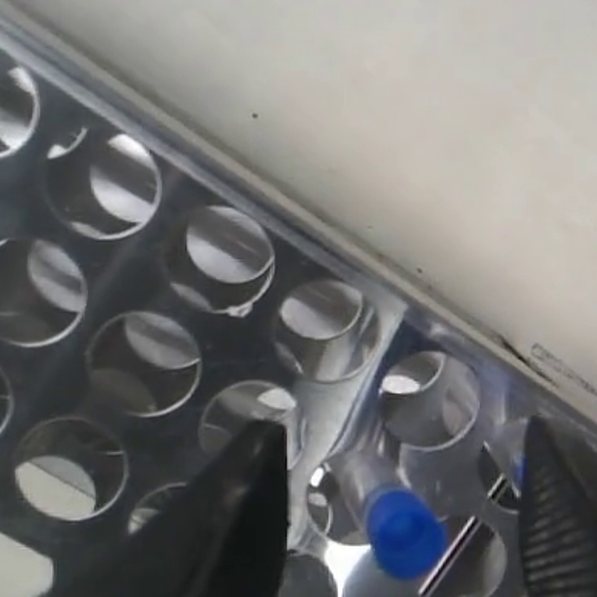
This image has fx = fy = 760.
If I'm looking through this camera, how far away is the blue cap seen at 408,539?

0.129 metres.

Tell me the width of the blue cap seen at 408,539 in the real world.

Around 0.012 metres, I'd say.

